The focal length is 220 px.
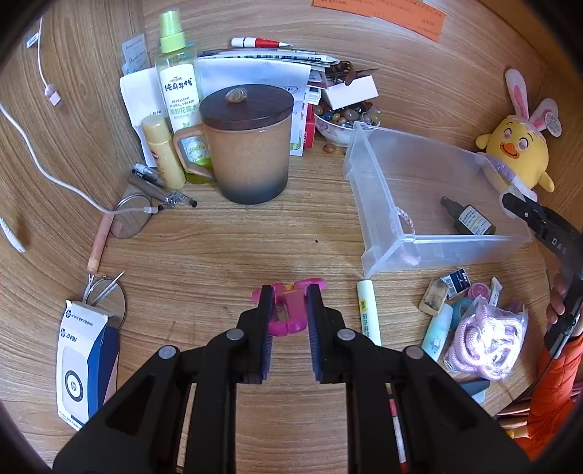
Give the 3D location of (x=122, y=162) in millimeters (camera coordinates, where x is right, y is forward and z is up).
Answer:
(-243, 242, 105)

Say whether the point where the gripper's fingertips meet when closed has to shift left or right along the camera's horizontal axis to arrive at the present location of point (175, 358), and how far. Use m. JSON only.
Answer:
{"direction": "left", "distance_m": 0.039}

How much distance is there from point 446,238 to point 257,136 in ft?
0.599

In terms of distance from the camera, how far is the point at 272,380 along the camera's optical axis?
15.9 centimetres

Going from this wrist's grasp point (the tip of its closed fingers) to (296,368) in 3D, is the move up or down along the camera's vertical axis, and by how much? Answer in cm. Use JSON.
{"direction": "down", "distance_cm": 7.9}

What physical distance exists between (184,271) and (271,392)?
0.143 metres

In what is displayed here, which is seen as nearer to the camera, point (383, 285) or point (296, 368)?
point (296, 368)

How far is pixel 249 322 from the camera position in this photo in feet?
0.275

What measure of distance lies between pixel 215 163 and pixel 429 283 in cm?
26.6

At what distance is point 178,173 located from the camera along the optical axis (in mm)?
240

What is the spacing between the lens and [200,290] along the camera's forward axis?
0.198 metres

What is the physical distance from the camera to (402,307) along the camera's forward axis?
19.9cm

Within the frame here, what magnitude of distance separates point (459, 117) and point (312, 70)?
0.331 m

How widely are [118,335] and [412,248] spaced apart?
0.291 meters

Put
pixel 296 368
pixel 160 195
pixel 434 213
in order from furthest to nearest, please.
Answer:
pixel 434 213 → pixel 160 195 → pixel 296 368

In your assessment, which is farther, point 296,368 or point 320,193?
point 320,193

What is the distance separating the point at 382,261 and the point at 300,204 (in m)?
0.118

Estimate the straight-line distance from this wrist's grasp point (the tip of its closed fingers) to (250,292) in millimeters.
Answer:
82

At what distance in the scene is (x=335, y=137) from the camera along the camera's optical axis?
29.4cm

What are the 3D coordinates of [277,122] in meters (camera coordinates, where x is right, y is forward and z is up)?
(-0.012, 0.173, 0.096)

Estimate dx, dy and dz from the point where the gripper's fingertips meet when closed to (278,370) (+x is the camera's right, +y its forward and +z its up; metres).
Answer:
(-0.011, 0.034, -0.080)

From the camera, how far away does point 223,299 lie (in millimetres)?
195

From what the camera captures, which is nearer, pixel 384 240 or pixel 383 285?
pixel 384 240

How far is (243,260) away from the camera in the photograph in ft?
0.714

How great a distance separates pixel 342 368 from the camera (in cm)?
6.3

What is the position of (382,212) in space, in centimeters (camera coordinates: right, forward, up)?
(7.8, 17.8, 1.9)

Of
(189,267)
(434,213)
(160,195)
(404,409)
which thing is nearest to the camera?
(404,409)
